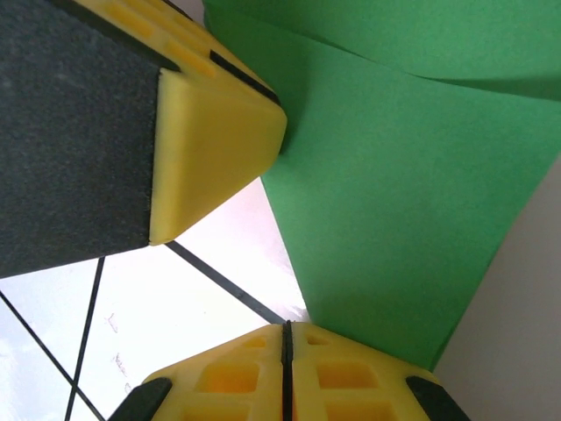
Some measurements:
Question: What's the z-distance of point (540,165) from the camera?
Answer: Depth: 2.6 in.

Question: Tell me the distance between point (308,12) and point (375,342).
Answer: Estimated: 3.3 in.

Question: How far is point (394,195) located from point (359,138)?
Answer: The distance is about 0.6 in.

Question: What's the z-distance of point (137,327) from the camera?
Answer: Looks like 5.5 in.

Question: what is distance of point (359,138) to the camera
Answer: It's about 3.3 in away.

